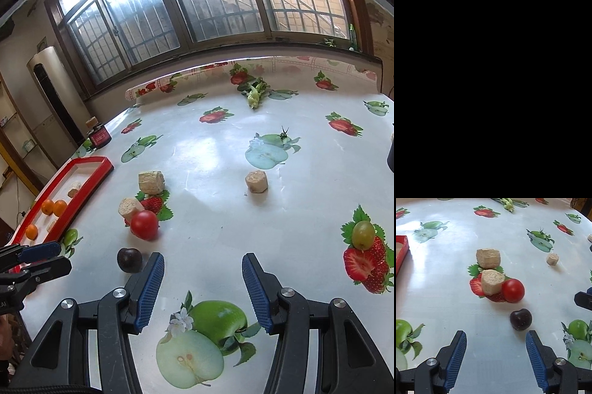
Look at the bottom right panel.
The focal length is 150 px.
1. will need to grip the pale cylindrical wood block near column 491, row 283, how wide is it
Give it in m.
0.027m
